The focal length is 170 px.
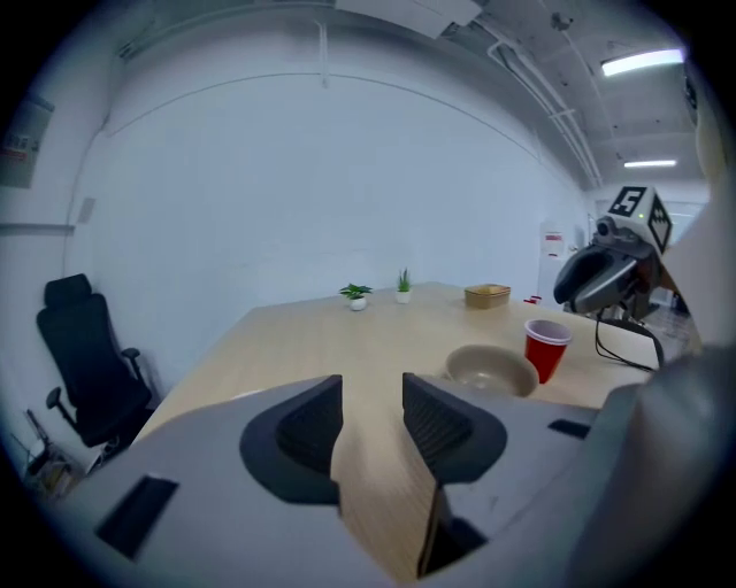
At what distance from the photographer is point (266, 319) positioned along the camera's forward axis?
56.6cm

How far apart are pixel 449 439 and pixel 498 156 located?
1.970 m

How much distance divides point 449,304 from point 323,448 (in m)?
0.582

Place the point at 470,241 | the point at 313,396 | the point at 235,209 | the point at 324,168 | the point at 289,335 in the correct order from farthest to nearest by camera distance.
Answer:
1. the point at 470,241
2. the point at 324,168
3. the point at 235,209
4. the point at 289,335
5. the point at 313,396

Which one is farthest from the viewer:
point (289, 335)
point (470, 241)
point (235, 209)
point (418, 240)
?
point (470, 241)

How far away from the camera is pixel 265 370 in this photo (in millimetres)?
284

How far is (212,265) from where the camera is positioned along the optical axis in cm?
65.7

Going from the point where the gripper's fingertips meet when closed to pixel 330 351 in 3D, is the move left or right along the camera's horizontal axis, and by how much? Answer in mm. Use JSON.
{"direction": "left", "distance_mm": 92}

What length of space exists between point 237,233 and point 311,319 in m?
0.582

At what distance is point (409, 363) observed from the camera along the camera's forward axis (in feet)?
0.955

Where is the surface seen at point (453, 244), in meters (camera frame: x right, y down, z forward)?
(0.541, -0.312, 1.048)

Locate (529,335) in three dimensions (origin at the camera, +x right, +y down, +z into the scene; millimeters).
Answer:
(224, 63, 190)

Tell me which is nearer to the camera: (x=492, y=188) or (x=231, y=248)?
(x=231, y=248)

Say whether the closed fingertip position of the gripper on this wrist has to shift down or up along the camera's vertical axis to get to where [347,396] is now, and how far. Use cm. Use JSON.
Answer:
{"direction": "down", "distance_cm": 9.8}

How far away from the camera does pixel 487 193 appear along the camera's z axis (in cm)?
109.0

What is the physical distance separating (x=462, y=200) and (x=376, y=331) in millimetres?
1124

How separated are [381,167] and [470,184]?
70.0 centimetres

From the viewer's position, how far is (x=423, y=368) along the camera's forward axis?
273 mm

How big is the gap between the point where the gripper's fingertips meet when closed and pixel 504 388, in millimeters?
217

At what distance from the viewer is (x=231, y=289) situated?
707 mm

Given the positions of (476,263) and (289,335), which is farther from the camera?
(476,263)

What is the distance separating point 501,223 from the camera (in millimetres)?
1177

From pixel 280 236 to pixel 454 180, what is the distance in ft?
3.723

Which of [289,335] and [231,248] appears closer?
[289,335]

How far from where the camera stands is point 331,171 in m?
0.762

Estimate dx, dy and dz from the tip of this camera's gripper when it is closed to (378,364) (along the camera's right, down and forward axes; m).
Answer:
(0.006, 0.078, 0.186)

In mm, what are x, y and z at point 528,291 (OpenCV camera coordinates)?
(1620, -4, 1420)
